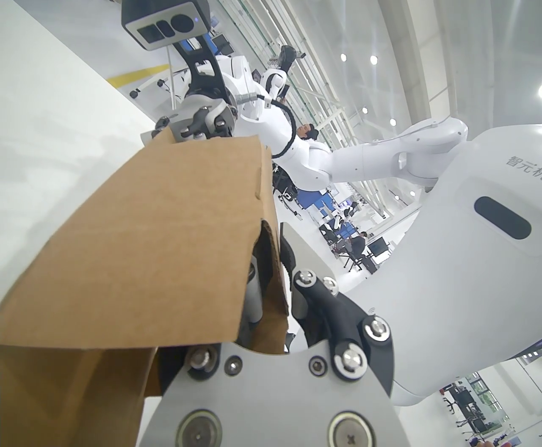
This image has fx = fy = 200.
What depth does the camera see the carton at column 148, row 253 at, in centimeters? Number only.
6.1
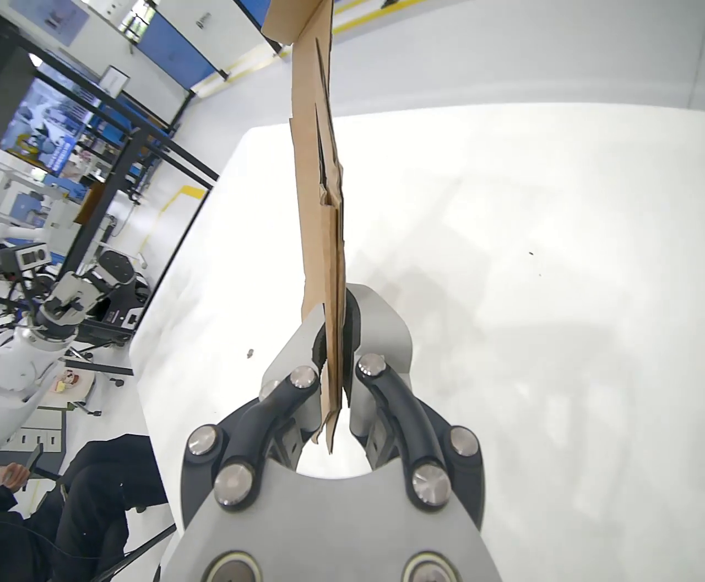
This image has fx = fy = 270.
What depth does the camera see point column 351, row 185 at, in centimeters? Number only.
33.1
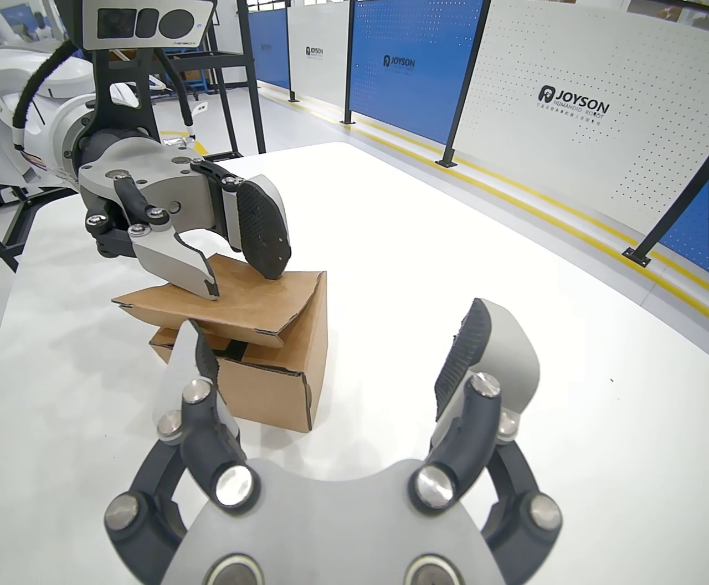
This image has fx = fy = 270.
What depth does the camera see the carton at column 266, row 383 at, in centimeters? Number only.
14.9
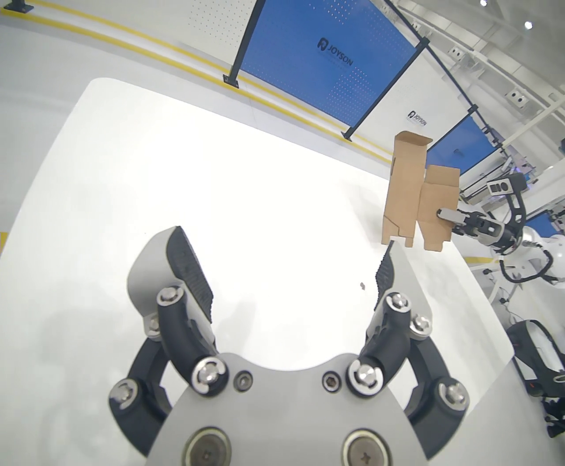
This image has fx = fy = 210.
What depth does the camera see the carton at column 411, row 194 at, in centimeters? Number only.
42.1
